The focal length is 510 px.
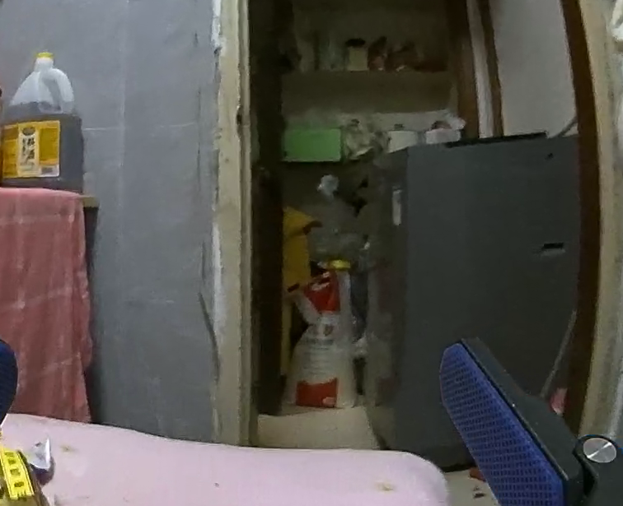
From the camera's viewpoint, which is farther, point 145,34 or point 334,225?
point 334,225

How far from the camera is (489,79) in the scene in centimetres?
187.0

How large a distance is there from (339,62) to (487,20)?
664mm

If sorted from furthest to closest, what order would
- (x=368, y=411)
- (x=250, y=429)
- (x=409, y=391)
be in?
(x=368, y=411)
(x=409, y=391)
(x=250, y=429)

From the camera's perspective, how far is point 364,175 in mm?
1740

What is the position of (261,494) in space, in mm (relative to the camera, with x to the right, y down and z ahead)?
(-31, 189, 361)

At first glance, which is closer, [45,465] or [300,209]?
[45,465]

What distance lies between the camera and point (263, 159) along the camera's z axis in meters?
1.631

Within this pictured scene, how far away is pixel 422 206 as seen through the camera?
3.829 ft

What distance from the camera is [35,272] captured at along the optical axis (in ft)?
1.959

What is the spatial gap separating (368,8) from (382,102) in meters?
0.430

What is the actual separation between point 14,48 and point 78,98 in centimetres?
18.8

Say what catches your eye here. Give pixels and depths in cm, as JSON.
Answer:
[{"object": "grey cabinet", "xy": [484, 269], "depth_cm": 118.8}, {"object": "open doorway", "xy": [377, 98], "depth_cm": 206.6}]

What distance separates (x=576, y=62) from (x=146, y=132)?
855 mm

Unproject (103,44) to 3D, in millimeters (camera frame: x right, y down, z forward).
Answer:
(-359, -365, 782)

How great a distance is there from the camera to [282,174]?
173.4 centimetres

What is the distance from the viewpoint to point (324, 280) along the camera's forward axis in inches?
69.54

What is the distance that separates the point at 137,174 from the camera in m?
0.805
